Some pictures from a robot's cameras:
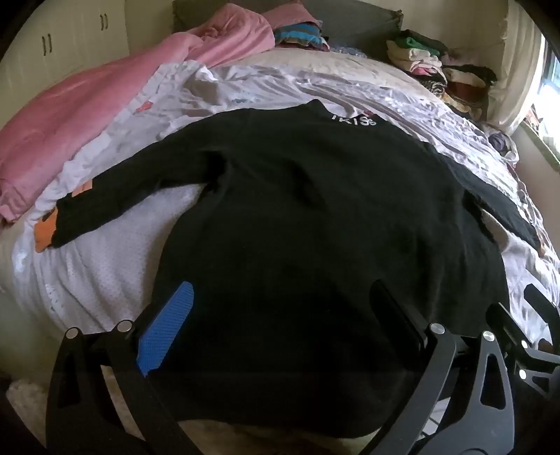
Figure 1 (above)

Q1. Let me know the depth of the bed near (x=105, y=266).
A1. 15.9 centimeters

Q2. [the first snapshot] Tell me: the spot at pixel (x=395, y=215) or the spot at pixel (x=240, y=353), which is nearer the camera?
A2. the spot at pixel (x=240, y=353)

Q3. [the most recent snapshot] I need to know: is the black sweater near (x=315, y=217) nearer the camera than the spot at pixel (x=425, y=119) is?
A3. yep

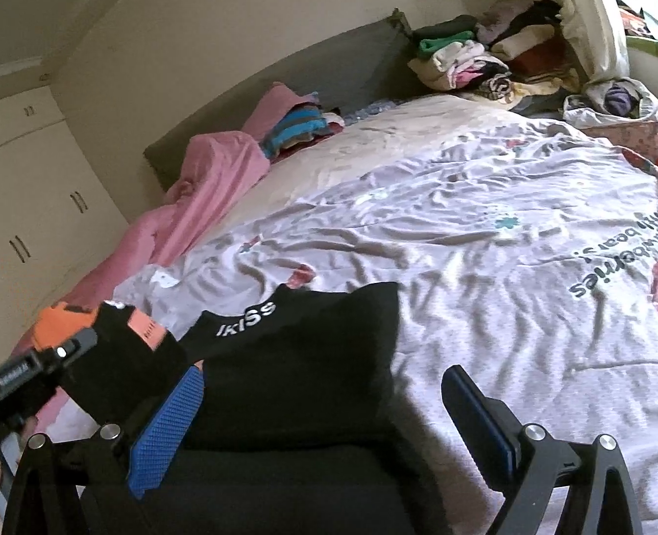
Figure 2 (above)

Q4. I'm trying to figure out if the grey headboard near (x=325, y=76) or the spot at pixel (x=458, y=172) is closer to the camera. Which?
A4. the spot at pixel (x=458, y=172)

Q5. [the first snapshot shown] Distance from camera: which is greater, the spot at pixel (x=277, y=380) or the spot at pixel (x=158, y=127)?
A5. the spot at pixel (x=158, y=127)

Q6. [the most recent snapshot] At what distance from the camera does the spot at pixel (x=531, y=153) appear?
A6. 41.7 centimeters

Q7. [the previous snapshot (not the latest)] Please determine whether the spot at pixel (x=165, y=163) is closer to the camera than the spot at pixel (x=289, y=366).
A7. nope

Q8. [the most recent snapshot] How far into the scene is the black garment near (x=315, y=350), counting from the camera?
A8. 27.7 centimeters

